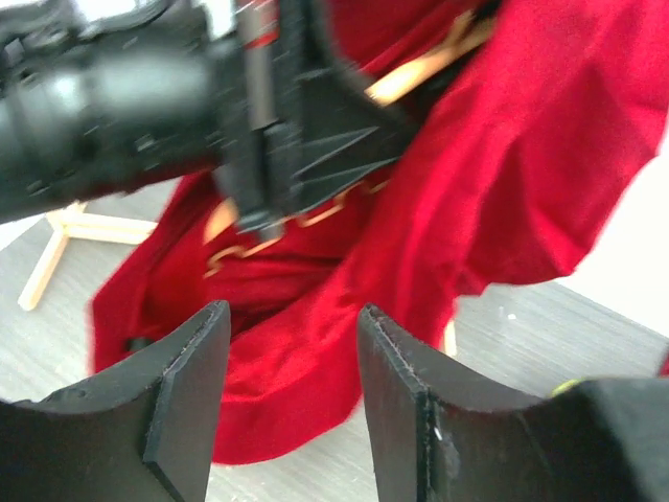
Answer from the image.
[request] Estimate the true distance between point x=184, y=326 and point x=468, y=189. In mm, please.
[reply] 136 mm
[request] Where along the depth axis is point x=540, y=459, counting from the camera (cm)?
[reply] 4.4 cm
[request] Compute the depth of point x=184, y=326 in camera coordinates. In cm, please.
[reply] 11.4 cm
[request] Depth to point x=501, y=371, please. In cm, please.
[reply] 64.9 cm
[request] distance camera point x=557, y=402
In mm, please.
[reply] 41 mm
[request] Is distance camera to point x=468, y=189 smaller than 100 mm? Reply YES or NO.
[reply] NO
